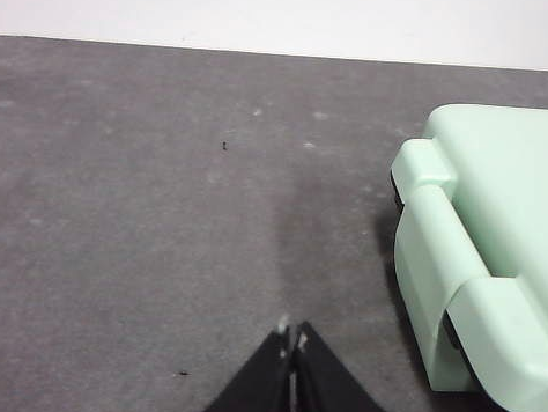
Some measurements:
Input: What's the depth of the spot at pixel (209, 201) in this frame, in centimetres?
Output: approximately 37.9 cm
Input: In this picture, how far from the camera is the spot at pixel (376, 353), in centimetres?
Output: approximately 27.0 cm
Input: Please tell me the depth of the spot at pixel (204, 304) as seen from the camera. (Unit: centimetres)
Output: approximately 29.2 cm
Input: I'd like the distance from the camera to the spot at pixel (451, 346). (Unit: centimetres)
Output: approximately 22.7 cm
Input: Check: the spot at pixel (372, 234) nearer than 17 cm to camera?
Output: no
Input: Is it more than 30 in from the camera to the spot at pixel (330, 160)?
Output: no
